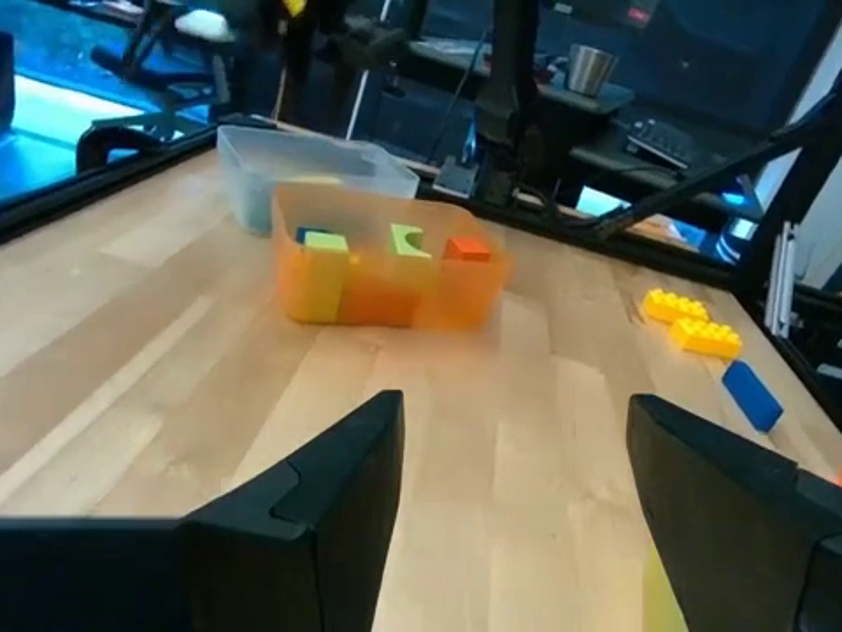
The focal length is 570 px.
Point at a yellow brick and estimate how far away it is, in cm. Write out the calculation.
Location: (709, 339)
Opposite edges: (670, 331), (741, 345)
Apparent size = √((741 − 670)² + (345 − 331)²) = 72 px
Actual size ≈ 7.1 cm
Depth = focal length × actual size ÷ apparent size = 570 × 7.1 ÷ 72 = 56.2 cm
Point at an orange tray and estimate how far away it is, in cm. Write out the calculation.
Location: (393, 262)
Opposite edges: (275, 252), (510, 263)
Apparent size = √((510 − 275)² + (263 − 252)²) = 235 px
Actual size ≈ 18.7 cm
Depth = focal length × actual size ÷ apparent size = 570 × 18.7 ÷ 235 = 45.4 cm
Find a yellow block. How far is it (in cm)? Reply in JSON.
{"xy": [658, 604], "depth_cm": 29.6}
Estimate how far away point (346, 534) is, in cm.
6.9
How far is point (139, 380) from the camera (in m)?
0.34
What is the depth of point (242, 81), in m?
2.37
